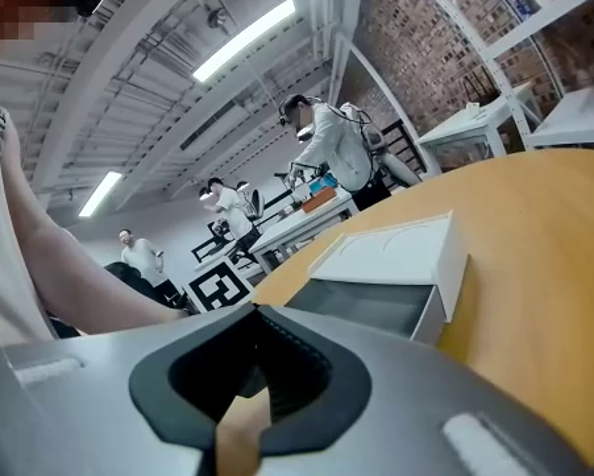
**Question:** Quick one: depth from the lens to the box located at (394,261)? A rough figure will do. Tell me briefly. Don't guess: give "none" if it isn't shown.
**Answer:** 33 centimeters or so.

